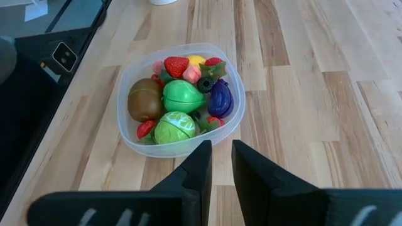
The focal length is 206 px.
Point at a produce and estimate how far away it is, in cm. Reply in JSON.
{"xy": [182, 96], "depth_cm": 27.5}
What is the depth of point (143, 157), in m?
0.286
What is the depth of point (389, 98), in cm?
28.2
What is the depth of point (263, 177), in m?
0.066
